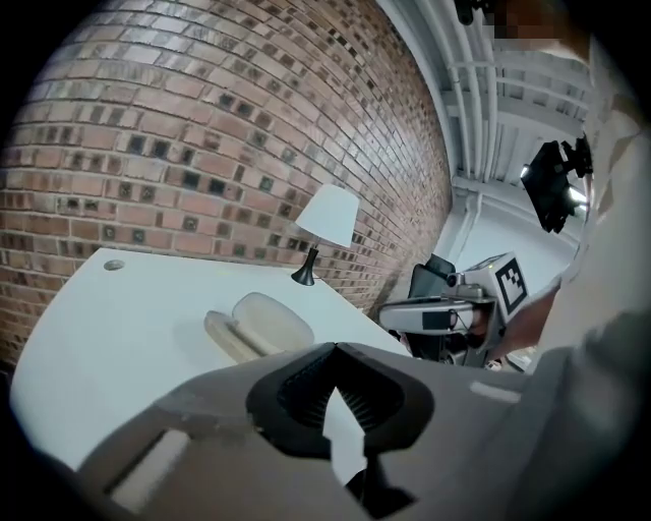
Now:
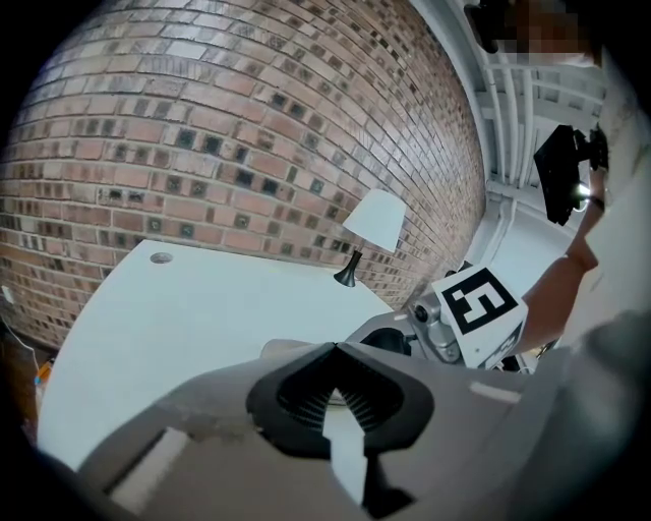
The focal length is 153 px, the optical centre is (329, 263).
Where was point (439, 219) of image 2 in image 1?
[403, 214]
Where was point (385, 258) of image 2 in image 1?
[348, 255]
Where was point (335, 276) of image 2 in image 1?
[292, 275]
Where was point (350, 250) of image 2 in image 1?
[308, 248]
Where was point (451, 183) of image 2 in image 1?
[413, 179]
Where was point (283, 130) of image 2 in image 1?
[229, 130]
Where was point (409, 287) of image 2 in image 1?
[378, 283]
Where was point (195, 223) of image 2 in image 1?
[146, 228]
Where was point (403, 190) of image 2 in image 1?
[361, 186]
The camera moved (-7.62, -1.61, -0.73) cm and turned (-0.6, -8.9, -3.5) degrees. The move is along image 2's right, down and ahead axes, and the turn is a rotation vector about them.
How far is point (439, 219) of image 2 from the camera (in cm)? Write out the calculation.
Match in image 1: (403, 214)
Lens distortion: too large to triangulate
Estimated depth ≈ 102.8 cm
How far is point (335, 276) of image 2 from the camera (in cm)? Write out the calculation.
Match in image 1: (292, 275)
Lens distortion: small
Without the rotation = (292, 275) rotated by (0.6, 8.9, 3.5) degrees = (316, 272)
Shift in x = 316 - 335 = -19 px
Pixels from centre = 316 - 329 = -13 px
Depth = (focal length · move right - pixels from centre · move ahead) / shift = (153 · (-7.62) - (-13) · (-0.73)) / (-19) = (-1165.86 - 9.49) / (-19) = -1175.35 / (-19) = 61.9 cm
